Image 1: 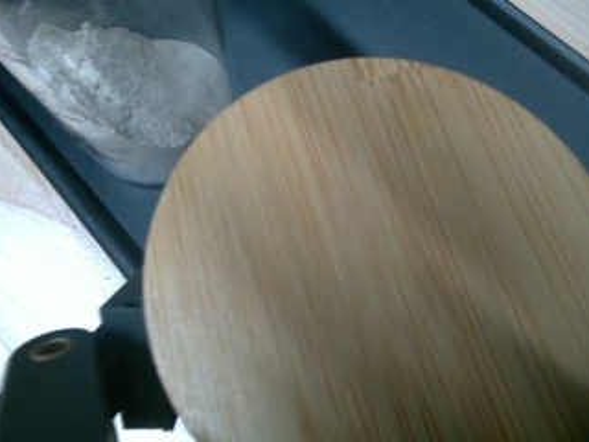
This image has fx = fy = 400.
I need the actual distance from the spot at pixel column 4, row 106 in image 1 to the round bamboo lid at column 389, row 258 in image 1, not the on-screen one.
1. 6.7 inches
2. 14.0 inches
1
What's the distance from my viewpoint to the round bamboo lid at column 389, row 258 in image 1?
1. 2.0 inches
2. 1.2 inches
1
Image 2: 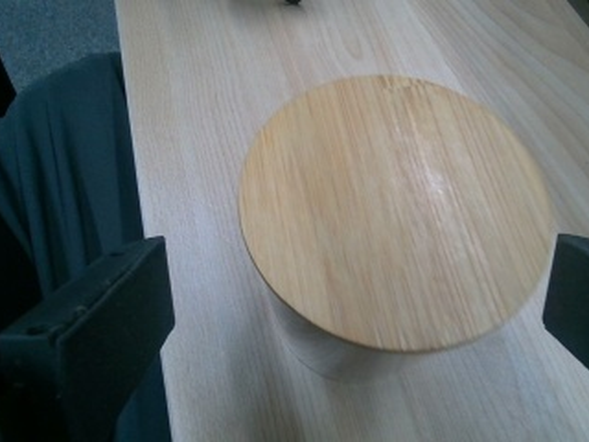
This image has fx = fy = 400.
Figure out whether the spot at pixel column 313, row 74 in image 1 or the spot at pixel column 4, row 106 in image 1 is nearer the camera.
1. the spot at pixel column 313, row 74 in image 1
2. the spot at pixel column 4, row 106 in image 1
1
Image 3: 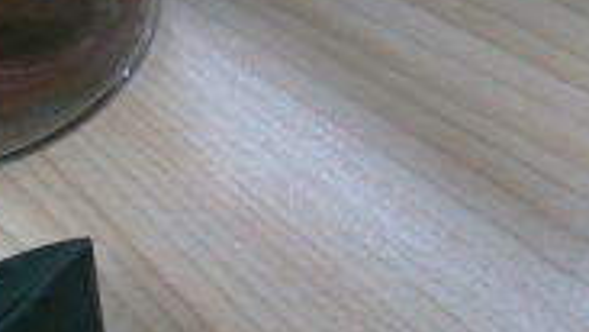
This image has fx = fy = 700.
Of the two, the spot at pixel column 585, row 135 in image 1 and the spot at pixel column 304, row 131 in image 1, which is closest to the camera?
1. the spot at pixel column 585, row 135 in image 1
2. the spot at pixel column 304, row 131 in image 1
2
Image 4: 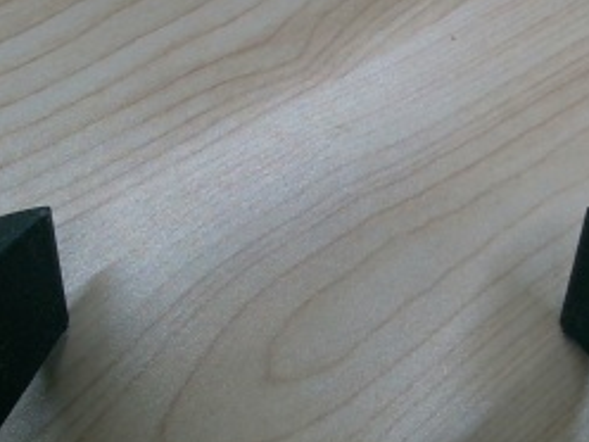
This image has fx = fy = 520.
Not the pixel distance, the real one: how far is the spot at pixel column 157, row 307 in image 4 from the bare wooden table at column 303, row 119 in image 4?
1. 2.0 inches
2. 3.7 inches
1
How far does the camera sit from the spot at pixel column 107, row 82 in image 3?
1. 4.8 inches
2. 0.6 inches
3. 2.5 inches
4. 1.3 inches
1
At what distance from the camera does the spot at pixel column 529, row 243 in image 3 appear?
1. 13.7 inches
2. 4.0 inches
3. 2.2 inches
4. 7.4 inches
2
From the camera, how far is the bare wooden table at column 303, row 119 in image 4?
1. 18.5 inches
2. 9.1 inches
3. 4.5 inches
3
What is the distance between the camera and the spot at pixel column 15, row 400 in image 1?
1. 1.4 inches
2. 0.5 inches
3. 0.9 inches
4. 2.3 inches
4
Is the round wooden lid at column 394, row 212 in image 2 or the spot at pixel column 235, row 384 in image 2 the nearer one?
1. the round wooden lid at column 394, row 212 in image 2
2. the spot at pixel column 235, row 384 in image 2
1
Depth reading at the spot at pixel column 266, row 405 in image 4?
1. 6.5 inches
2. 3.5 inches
2
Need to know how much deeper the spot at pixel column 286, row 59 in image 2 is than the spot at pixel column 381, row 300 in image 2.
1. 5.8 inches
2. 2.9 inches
1
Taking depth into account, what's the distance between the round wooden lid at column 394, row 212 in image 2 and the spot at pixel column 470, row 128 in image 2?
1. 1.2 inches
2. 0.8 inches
1
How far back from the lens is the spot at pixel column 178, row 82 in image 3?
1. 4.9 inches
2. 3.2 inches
1
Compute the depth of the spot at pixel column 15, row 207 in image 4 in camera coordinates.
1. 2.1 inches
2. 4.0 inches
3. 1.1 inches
2
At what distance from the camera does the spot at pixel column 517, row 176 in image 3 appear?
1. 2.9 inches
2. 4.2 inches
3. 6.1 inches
2
